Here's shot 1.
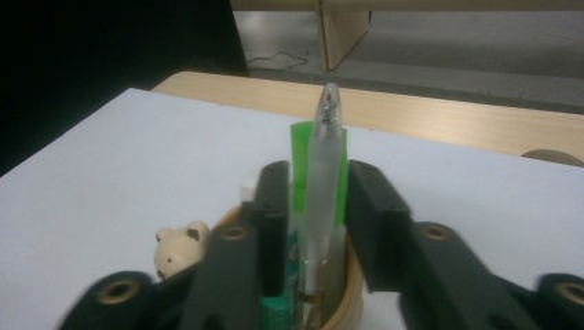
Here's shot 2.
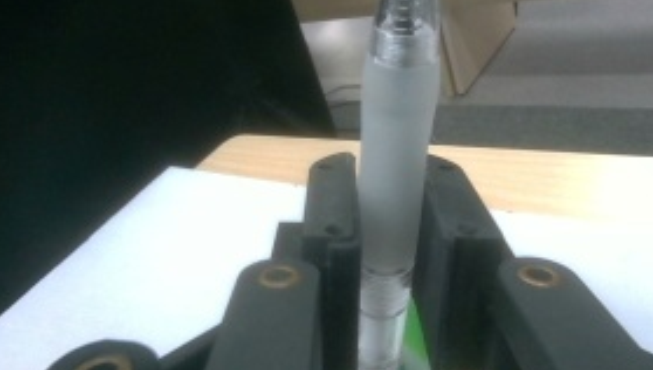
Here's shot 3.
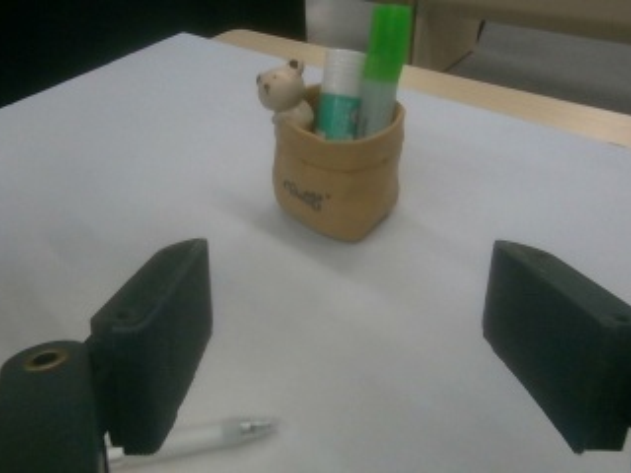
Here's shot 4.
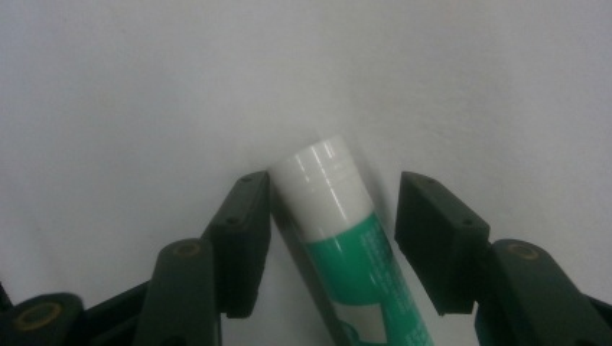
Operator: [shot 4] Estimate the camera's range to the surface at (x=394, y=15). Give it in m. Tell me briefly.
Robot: Depth: 0.12 m.
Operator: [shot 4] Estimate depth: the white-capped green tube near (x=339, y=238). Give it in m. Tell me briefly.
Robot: The depth is 0.09 m.
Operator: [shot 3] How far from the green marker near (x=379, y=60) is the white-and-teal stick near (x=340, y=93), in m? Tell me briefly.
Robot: About 0.03 m.
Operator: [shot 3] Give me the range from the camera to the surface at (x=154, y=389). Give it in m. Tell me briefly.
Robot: Roughly 0.07 m.
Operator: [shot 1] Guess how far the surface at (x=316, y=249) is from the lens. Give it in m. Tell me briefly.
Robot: Close to 0.10 m.
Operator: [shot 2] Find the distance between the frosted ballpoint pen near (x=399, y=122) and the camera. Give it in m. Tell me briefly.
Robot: 0.08 m.
